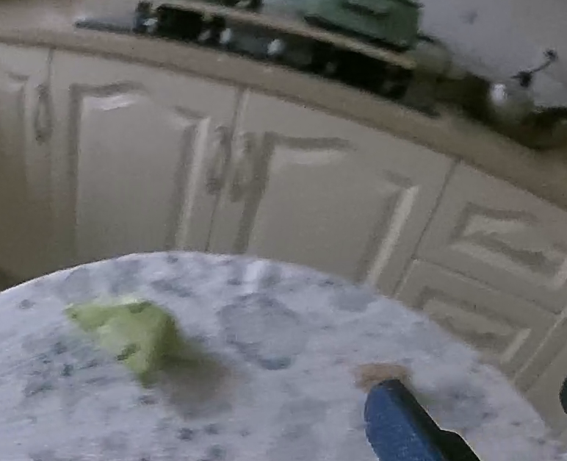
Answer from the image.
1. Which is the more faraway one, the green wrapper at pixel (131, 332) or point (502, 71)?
point (502, 71)
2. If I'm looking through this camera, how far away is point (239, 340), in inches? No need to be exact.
13 inches
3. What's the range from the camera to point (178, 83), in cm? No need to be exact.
83 centimeters
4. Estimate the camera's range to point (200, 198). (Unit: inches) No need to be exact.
37 inches
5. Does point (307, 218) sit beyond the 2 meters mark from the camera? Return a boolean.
false
